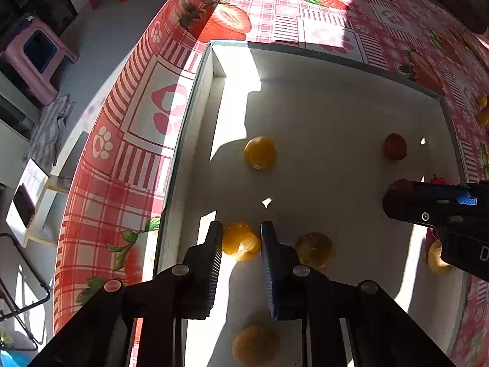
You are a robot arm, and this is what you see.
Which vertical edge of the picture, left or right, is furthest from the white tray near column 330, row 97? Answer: left
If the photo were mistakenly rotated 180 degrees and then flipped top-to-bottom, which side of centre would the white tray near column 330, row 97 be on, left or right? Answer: left
